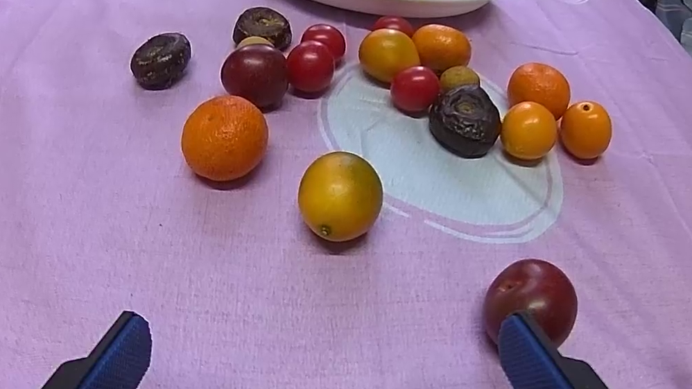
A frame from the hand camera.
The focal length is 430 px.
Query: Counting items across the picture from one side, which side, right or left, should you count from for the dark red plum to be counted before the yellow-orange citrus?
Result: right
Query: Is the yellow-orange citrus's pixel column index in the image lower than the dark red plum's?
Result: yes
